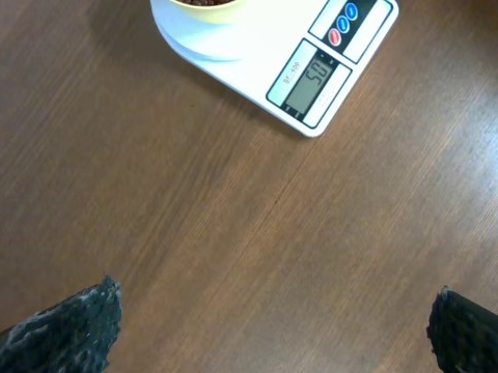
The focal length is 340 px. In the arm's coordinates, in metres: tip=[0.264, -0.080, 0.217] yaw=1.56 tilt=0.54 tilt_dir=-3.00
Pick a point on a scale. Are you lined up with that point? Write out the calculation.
Scale: pixel (291, 56)
Where the gripper would land: (300, 240)
Offset right in the picture ≈ -0.009 m
Offset up in the picture ≈ 0.170 m
Picture right, in the arm's axes = (cos(yaw), sin(yaw)) = (cos(1.56), sin(1.56)) = (0.011, 1.000)
Picture up, in the arm's axes = (-sin(yaw), cos(yaw)) = (-1.000, 0.011)
Move = offset right × picture right + offset up × picture up = -0.009 × (0.011, 1.000) + 0.170 × (-1.000, 0.011) = (-0.170, -0.007) m
Target = tip + move = (0.264, -0.080) + (-0.170, -0.007) = (0.094, -0.087) m
Length of the move = √((-0.170)² + (-0.007)²) = 0.170 m
Lined up (within 0.02 m)? 0.170 ≥ 0.02, so no
